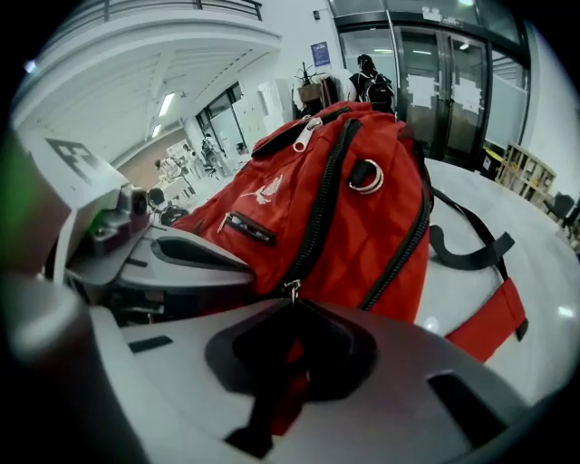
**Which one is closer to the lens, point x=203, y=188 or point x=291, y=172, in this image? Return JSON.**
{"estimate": "point x=291, y=172"}

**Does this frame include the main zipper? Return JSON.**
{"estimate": true}

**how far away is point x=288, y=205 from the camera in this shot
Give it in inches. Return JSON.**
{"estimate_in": 5.7}

